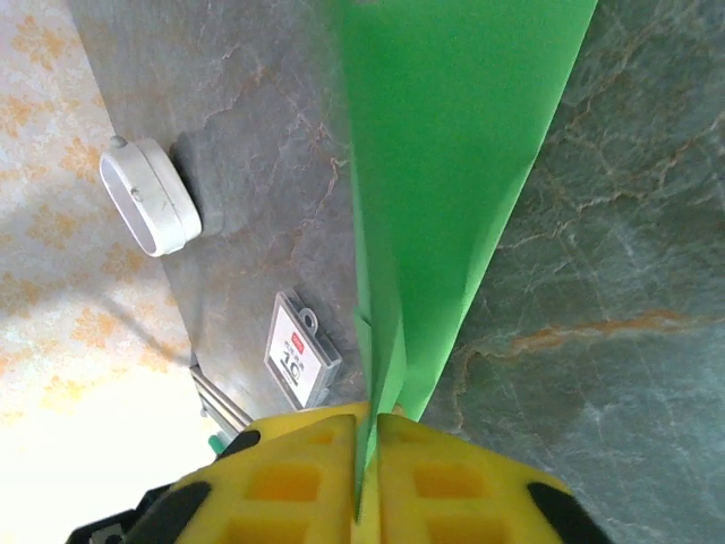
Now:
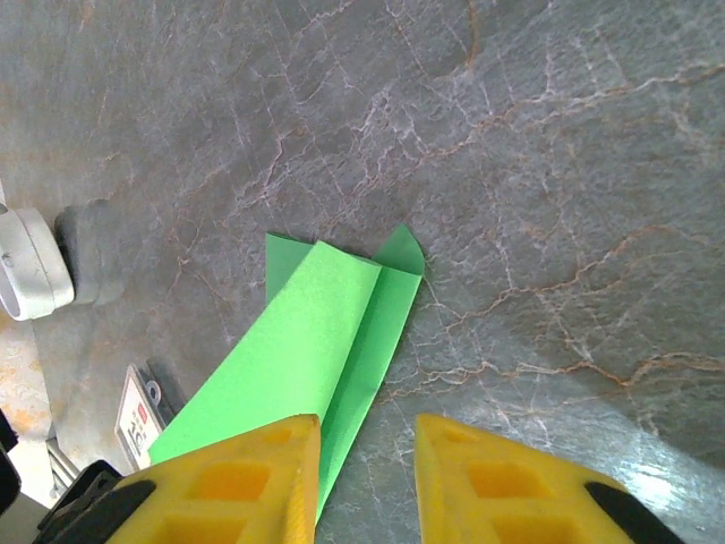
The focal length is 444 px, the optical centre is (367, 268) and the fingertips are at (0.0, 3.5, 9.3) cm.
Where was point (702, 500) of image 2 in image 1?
out of view
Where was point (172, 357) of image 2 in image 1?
[328, 281]
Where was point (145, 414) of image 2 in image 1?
[301, 343]
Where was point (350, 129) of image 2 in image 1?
out of view
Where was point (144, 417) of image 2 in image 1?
[300, 347]
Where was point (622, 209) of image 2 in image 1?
out of view
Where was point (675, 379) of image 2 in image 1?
out of view
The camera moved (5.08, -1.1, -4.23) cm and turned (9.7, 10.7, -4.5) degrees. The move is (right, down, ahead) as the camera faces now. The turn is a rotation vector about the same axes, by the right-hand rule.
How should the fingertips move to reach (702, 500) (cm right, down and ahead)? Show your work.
Same point in image 1: out of view, so can't triangulate
Depth by eye ~ 8.8 cm
Right of the camera = (x - centre x) * depth / focal length = (702 - 367) * 8.8 / 444 = 6.6 cm
Down from the camera = (y - centre y) * depth / focal length = (500 - 268) * 8.8 / 444 = 4.6 cm
From the fingertips = (right, down, depth) - fingertips = (6.6, 4.6, 8.8) - (0.0, 3.5, 9.3) = (6.6, 1.1, -0.5) cm
Would the fingertips close on that exact spot? no
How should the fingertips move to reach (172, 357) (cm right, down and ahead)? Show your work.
Same point in image 1: (328, 281)
Lens distortion: small
Without the rotation = (328, 281) rotated by (-9.7, -10.7, 4.5) degrees = (236, 353)
Shift in x = 236 - 172 = 64 px
Pixels from centre = 236 - 367 = -131 px
Depth = (focal length * move right - pixels from centre * move ahead) / shift = (444 * 5.08 - (-131) * (-4.23)) / 64 = (2255.52 - 554.13) / 64 = 1701.39 / 64 = 26.6 cm
Right of the camera = (x - centre x) * depth / focal length = (172 - 367) * 26.6 / 444 = -11.7 cm
Down from the camera = (y - centre y) * depth / focal length = (357 - 268) * 26.6 / 444 = 5.3 cm
From the fingertips = (right, down, depth) - fingertips = (-11.7, 5.3, 26.6) - (0.0, 3.5, 9.3) = (-11.7, 1.8, 17.3) cm
Would the fingertips close on that exact spot? no
